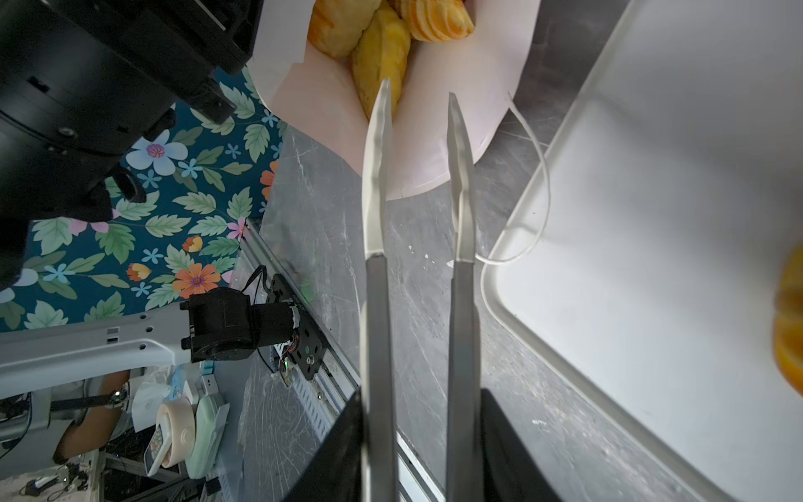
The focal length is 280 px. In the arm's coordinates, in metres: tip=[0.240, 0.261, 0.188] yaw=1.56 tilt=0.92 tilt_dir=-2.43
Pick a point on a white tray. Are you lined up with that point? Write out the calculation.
White tray: pixel (637, 298)
Where the gripper would land if lowered vertically: (559, 340)
Error right in the picture ≈ 0.053 m
Error up in the picture ≈ 0.031 m
Picture right, in the arm's axes = (cos(yaw), sin(yaw)) = (cos(1.56), sin(1.56)) = (0.011, 1.000)
Picture up, in the arm's axes = (-sin(yaw), cos(yaw)) = (-1.000, 0.011)
Move = error right × picture right + error up × picture up = 0.053 × (0.011, 1.000) + 0.031 × (-1.000, 0.011) = (-0.030, 0.053) m
New position = tip + move = (0.240, 0.261) + (-0.030, 0.053) = (0.210, 0.314) m
Distance to move = √((-0.030)² + 0.053²) = 0.061 m
Lined up (within 0.02 m)? 0.061 ≥ 0.02, so no
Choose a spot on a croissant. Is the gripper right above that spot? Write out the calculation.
Croissant: pixel (436, 19)
Where the gripper would land if lowered vertically: (559, 340)
Error right in the picture ≈ -0.072 m
Error up in the picture ≈ 0.278 m
Picture right, in the arm's axes = (cos(yaw), sin(yaw)) = (cos(1.56), sin(1.56)) = (0.011, 1.000)
Picture up, in the arm's axes = (-sin(yaw), cos(yaw)) = (-1.000, 0.011)
Move = error right × picture right + error up × picture up = -0.072 × (0.011, 1.000) + 0.278 × (-1.000, 0.011) = (-0.279, -0.069) m
New position = tip + move = (0.240, 0.261) + (-0.279, -0.069) = (-0.039, 0.192) m
Distance to move = √((-0.279)² + (-0.069)²) = 0.287 m
Lined up (within 0.02 m)? 0.287 ≥ 0.02, so no
